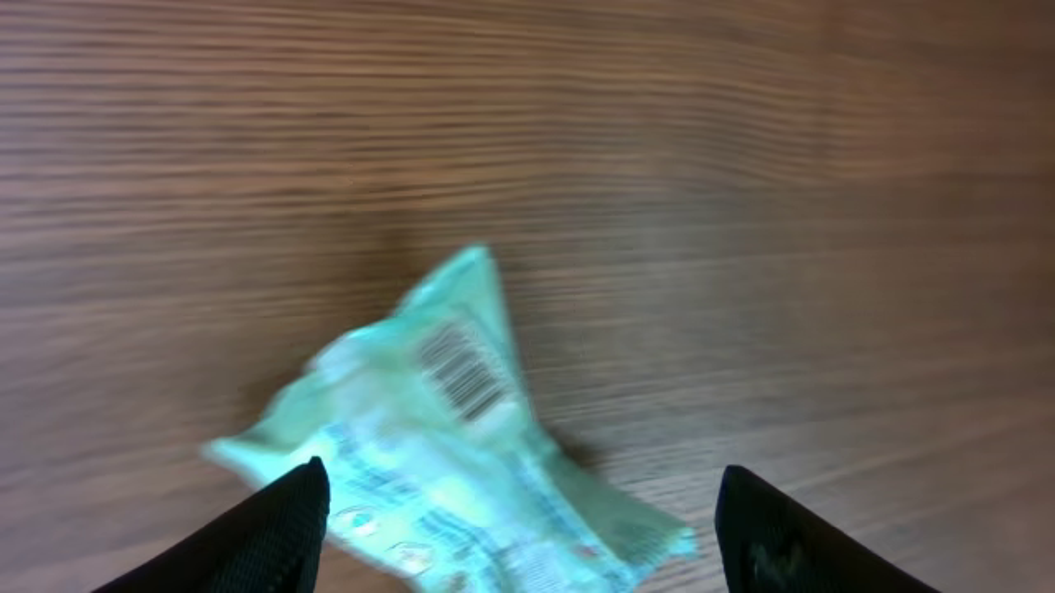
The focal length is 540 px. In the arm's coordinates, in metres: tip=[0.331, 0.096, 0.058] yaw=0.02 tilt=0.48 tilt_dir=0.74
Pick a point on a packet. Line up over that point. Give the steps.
Packet: at (470, 511)
Spot straight below the gripper: (463, 416)
Error right in the picture ≈ 0.001 m
Error up in the picture ≈ -0.025 m
Picture right, in the arm's axes = (cos(yaw), sin(yaw)) = (cos(0.02), sin(0.02)) = (1.000, 0.020)
Picture up, in the arm's axes = (-sin(yaw), cos(yaw)) = (-0.020, 1.000)
Move = error right · picture right + error up · picture up = 0.001 · (1.000, 0.020) + (-0.025) · (-0.020, 1.000) = (0.002, -0.025) m
Goal = tip + move = (0.331, 0.096) + (0.002, -0.025) = (0.333, 0.071) m
Distance to move = √(0.002² + (-0.025)²) = 0.025 m
Lined up to begin with (within 0.02 m)? 0.025 ≥ 0.02, so no
